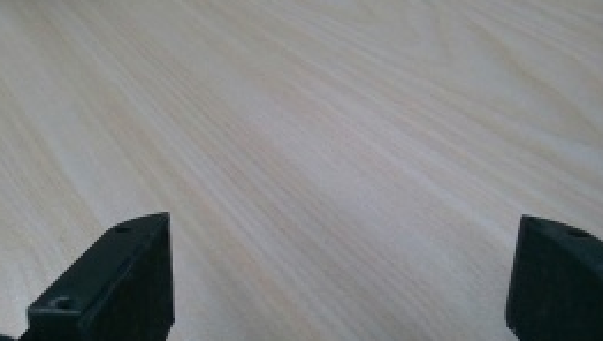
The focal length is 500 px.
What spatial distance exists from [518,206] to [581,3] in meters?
0.104

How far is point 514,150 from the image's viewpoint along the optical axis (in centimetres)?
15.5

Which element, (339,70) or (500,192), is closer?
(500,192)

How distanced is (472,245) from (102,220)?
4.25 inches

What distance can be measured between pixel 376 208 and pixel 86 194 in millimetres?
91

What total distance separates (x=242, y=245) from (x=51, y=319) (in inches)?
3.19

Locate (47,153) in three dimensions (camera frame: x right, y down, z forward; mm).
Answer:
(-87, -6, 170)

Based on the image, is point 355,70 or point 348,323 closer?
point 348,323

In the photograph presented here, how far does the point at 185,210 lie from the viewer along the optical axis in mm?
150

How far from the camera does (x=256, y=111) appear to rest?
0.573 ft

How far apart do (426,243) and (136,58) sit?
133 millimetres

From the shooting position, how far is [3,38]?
0.217 meters

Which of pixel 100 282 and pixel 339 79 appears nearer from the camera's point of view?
pixel 100 282

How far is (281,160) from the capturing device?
6.28 inches

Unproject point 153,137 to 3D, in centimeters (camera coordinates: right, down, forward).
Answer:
(-5.1, -1.1, 17.1)

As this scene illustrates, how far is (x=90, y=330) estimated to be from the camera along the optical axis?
2.43 inches

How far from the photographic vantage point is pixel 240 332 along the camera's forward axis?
0.124 meters

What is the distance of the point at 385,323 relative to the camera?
0.403 feet

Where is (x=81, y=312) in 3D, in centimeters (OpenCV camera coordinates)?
(-2.8, 1.8, 6.1)

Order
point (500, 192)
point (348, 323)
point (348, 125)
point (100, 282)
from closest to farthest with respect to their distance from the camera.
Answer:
1. point (100, 282)
2. point (348, 323)
3. point (500, 192)
4. point (348, 125)

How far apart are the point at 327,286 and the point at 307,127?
5.9 cm

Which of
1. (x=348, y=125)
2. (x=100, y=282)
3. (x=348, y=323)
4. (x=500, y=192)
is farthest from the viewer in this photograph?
(x=348, y=125)

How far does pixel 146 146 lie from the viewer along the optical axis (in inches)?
6.62
